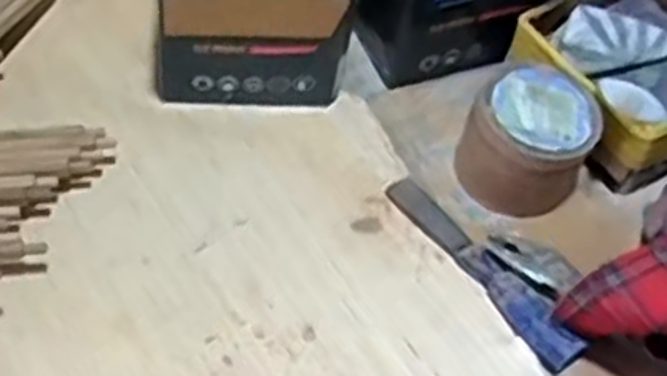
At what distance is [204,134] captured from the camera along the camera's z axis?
2.263 feet

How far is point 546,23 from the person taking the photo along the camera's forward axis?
28.47 inches

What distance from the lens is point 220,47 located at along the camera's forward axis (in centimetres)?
66.1

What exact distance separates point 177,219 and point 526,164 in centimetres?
23.4

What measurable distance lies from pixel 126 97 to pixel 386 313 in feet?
0.815

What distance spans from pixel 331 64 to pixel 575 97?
166 mm

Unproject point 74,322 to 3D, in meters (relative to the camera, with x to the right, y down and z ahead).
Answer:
(-0.165, 0.086, 0.598)

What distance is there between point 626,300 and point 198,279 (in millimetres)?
262

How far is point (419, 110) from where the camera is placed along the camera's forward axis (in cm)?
72.1

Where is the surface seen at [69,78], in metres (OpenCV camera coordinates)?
(-0.200, -0.083, 0.711)

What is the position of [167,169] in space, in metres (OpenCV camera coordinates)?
(-0.117, -0.013, 0.668)

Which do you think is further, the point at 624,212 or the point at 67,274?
the point at 624,212

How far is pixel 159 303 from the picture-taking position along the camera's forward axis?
0.612 meters

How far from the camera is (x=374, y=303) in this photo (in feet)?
2.053

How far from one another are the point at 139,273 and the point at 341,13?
0.219 meters

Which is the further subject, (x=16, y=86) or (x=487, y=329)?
(x=16, y=86)

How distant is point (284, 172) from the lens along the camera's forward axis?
2.231ft

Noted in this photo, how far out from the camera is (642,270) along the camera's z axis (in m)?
0.574

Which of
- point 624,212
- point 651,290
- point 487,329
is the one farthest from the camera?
point 624,212

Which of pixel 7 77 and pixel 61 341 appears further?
pixel 7 77

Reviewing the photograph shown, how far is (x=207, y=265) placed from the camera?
0.632 meters

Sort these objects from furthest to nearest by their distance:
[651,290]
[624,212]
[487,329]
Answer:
[624,212] > [487,329] > [651,290]

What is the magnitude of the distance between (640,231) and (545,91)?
120 mm
